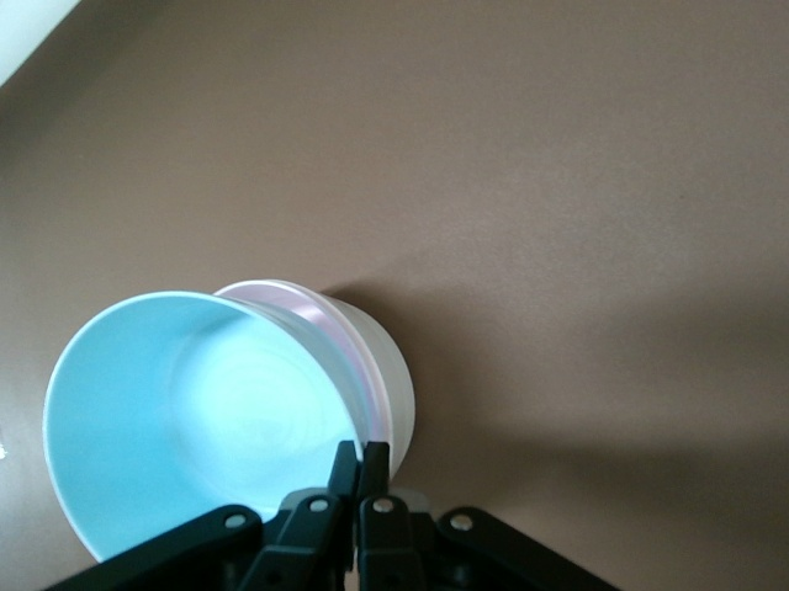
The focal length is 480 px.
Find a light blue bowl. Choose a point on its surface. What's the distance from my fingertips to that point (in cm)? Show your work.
Where the fingertips would meet: pixel (366, 470), depth ~ 16.4 cm
Light blue bowl: pixel (195, 403), depth ~ 20.2 cm
Ahead = object depth - fingertip depth = 20.2 - 16.4 = 3.8 cm
Right of the fingertips ~ -7.5 cm
Down from the fingertips ~ -1.5 cm
Distance = sqrt(ahead**2 + right**2 + down**2) = sqrt(3.8**2 + (-7.5)**2 + (-1.5)**2) = 8.5 cm
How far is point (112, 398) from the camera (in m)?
0.18
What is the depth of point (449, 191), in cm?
21.8
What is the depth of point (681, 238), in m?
0.18
